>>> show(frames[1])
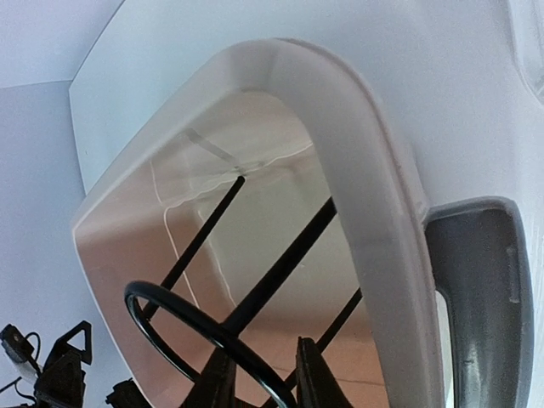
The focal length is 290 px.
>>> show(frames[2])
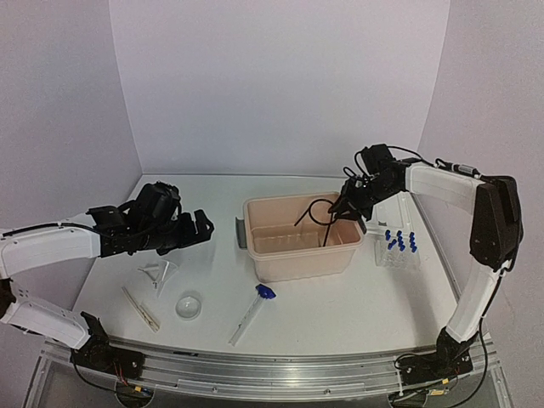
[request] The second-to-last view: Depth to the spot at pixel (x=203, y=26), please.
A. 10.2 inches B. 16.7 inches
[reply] A. 10.2 inches
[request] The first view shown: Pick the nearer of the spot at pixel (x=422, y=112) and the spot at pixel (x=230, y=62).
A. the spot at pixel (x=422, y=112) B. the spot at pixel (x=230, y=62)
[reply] B. the spot at pixel (x=230, y=62)
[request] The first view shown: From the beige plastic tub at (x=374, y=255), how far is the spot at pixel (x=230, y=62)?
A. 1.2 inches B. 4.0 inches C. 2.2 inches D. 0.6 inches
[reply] C. 2.2 inches
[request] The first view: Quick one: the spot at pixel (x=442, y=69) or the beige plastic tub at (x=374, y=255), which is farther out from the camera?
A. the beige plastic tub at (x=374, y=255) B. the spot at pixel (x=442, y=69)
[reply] B. the spot at pixel (x=442, y=69)
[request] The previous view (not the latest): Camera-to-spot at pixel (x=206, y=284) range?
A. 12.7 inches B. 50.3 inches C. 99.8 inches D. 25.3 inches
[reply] A. 12.7 inches
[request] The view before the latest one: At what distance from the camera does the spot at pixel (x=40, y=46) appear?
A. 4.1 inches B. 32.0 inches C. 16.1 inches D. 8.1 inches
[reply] C. 16.1 inches
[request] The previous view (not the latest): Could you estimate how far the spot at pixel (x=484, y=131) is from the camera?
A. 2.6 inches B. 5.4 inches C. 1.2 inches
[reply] B. 5.4 inches
